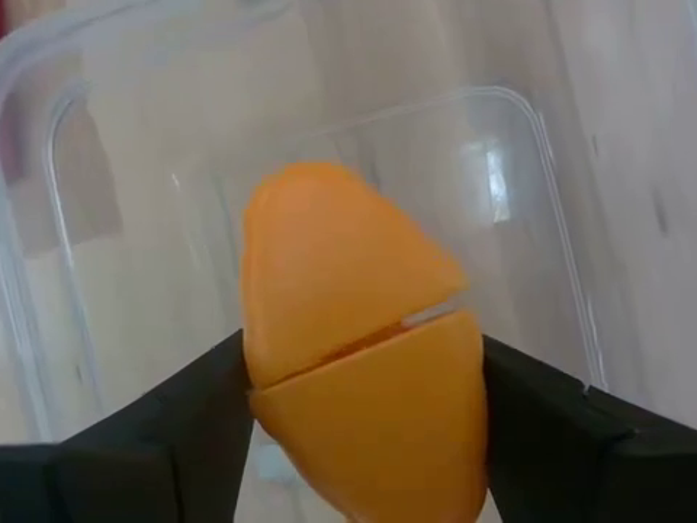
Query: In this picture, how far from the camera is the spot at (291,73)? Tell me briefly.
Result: About 0.164 metres from the camera.
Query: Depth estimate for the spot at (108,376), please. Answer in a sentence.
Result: That's 0.176 metres.
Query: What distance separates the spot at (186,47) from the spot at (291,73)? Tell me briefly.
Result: Straight line: 0.041 metres.
